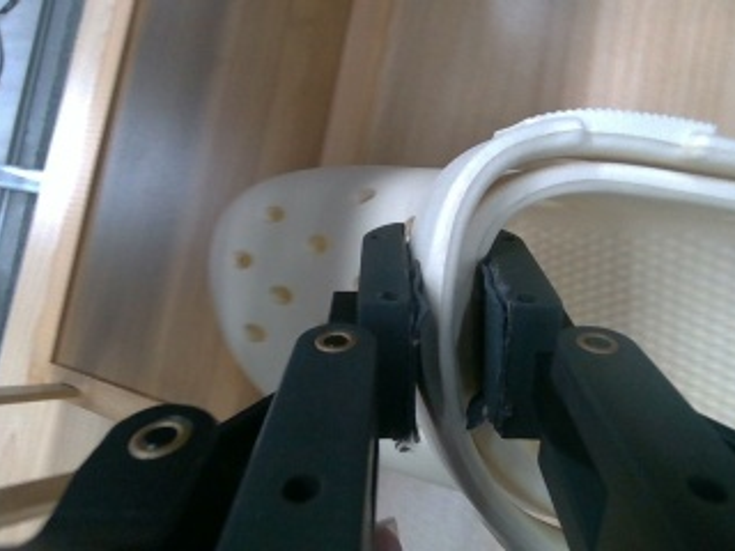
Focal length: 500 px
**Need to know the nearer one: the spot at (589, 30) or the spot at (33, 389).**
The spot at (589, 30).

**Would the spot at (26, 166) be more than 100 in from the camera in this shot?**
No.

**Estimate the camera's range to the spot at (554, 76).**
9 in or so.

**Tell me the distance between the camera and the spot at (127, 88).**
Around 14 in.

**Work out how far the spot at (531, 405) is from the camera's viewpoint.**
It's 3 in away.

**Estimate the distance that separates the spot at (127, 88) and the spot at (33, 389).**
Straight line: 8 in.

